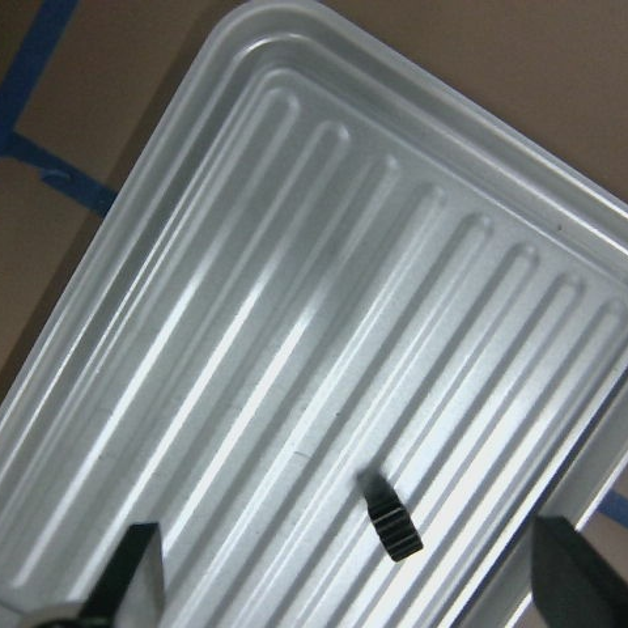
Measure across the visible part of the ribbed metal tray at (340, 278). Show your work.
Physical size ≈ 19.1 cm
Edges: (69, 285), (523, 543)
Size in pixels = √((523 − 69)² + (543 − 285)²) = 522 px
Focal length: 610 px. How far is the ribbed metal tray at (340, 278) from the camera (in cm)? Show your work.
Distance = focal length × physical size ÷ size in pixels = 610 × 19.1 ÷ 522 = 22.3 cm
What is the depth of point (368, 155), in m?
0.208
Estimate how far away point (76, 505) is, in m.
0.221
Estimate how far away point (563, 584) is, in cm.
12.8
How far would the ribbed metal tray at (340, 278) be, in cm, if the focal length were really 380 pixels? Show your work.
Distance = focal length × physical size ÷ size in pixels = 380 × 19.1 ÷ 522 = 13.9 cm
